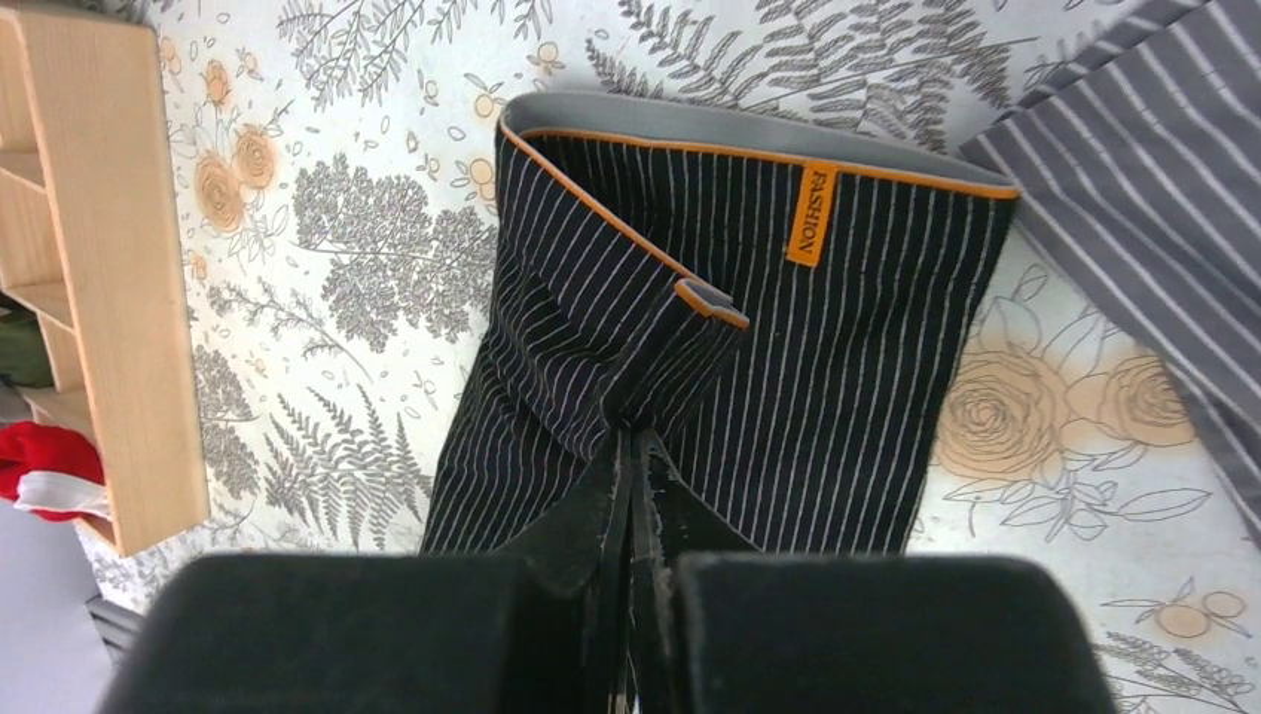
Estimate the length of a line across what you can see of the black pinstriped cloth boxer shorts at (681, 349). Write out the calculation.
Actual size ≈ 15.8 cm
Endpoints: (491, 315), (943, 397)
Apparent size = √((943 − 491)² + (397 − 315)²) = 459 px
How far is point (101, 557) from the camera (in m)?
0.57
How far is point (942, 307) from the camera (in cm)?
17.7
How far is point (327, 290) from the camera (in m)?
0.31
